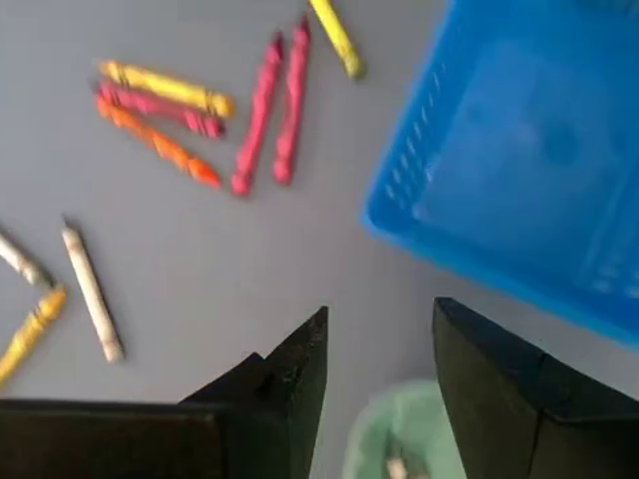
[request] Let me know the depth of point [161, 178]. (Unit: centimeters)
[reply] Looks like 24.9 centimeters.
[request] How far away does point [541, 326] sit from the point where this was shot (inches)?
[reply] Roughly 7.8 inches.
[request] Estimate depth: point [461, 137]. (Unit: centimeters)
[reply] Roughly 21.0 centimeters from the viewpoint.
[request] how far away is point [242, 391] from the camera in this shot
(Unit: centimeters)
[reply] I'd estimate 6.1 centimeters.
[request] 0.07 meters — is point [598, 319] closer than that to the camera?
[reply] No.
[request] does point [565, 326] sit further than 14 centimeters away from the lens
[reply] Yes.
